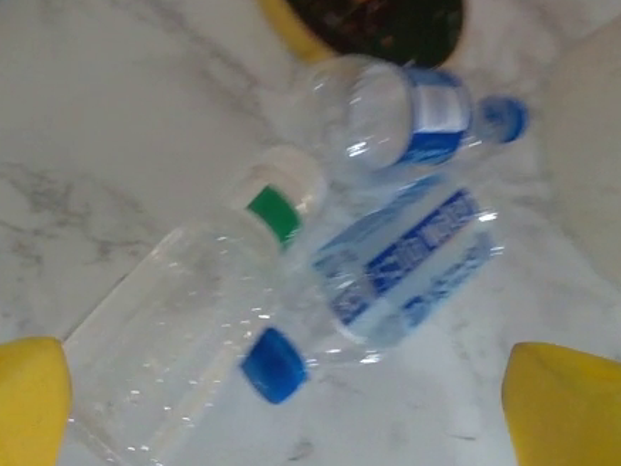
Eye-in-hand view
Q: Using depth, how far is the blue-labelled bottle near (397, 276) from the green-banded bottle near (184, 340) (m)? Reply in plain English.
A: About 0.104 m.
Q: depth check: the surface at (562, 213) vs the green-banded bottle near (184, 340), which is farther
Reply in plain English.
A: Farther: the surface at (562, 213)
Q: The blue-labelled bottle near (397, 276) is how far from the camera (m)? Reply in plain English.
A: Looks like 0.265 m.
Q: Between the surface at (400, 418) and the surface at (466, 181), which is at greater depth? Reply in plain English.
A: The surface at (466, 181) is the more distant one.
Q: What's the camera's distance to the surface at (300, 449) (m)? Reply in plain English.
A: The surface at (300, 449) sits about 0.287 m away.
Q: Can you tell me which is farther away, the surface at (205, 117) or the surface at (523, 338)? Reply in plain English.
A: The surface at (523, 338) sits farther back.
